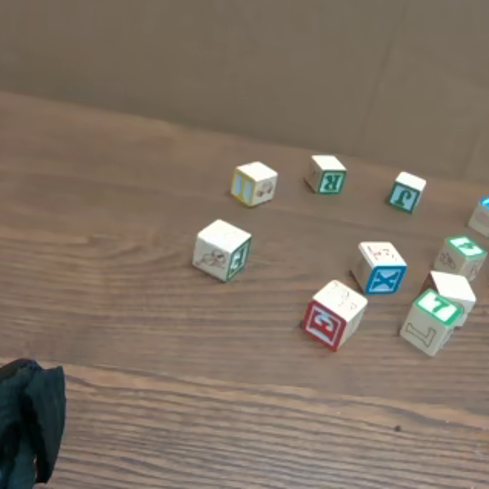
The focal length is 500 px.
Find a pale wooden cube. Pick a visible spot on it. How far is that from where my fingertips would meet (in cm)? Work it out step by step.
Where the fingertips would meet: at (286, 390), depth ≈ 9.5 cm
Pale wooden cube: at (254, 179), depth ≈ 45.8 cm
Forward = object depth − fingertip depth = 45.8 − 9.5 = 36.3 cm
Right of the fingertips ≈ -3.3 cm
Down from the fingertips ≈ -6.6 cm
Distance = √(forward² + right² + down²) = √(36.3² + (-3.3)² + (-6.6)²) = 37.0 cm
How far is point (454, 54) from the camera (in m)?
0.576
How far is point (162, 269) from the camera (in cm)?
36.8
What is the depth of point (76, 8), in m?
0.547
